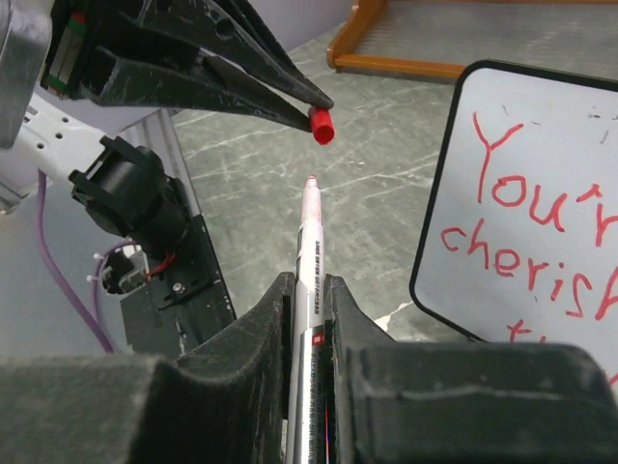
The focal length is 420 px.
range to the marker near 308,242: 15 centimetres
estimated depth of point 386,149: 52 centimetres
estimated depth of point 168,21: 16 centimetres
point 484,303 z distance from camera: 32 centimetres
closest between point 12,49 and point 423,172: point 12,49
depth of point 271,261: 48 centimetres
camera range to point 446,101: 53 centimetres
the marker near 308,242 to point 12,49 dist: 10 centimetres
